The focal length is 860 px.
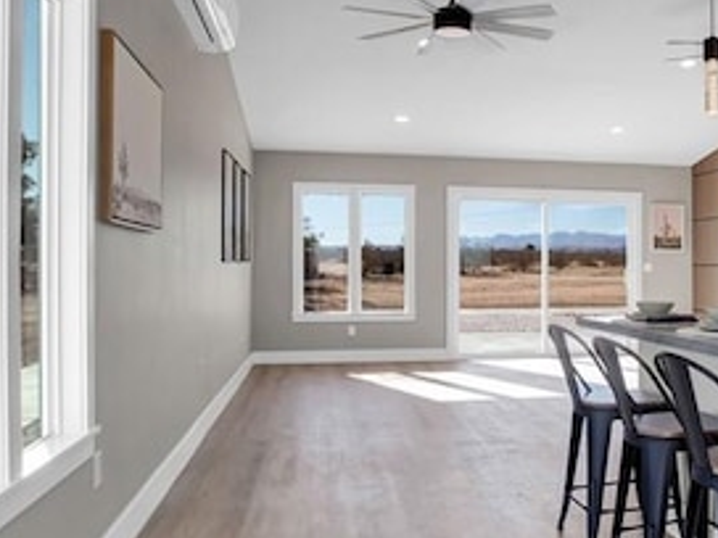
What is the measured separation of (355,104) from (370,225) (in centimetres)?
231

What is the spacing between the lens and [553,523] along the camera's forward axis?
386cm

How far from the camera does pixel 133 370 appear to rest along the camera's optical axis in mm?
3990

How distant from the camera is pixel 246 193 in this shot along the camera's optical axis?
30.9 feet

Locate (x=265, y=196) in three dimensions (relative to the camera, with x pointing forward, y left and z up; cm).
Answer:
(1073, 108, 89)

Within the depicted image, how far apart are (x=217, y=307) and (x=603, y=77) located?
4.06 meters

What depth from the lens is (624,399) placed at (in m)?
2.91

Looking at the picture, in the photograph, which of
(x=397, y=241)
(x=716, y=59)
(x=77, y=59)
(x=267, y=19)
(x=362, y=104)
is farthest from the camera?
(x=397, y=241)

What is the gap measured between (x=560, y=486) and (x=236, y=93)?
5296mm

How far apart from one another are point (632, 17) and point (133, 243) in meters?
4.41

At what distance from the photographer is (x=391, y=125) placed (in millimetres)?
9547

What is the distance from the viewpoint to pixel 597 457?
3.40 m

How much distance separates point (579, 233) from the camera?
10962 millimetres

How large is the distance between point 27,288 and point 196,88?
10.1 feet

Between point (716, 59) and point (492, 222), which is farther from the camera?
point (492, 222)

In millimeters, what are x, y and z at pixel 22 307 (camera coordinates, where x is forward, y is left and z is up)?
(2809, 1003, -115)

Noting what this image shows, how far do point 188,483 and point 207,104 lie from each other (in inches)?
110

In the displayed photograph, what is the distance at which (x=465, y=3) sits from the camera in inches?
235

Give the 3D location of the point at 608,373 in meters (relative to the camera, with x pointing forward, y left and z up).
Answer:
(2.99, -0.90, -0.37)

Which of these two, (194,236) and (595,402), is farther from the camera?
(194,236)

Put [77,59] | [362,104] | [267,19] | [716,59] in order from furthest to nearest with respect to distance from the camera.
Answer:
[362,104] → [267,19] → [716,59] → [77,59]

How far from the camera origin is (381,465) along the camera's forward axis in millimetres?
5097

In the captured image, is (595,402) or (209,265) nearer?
(595,402)
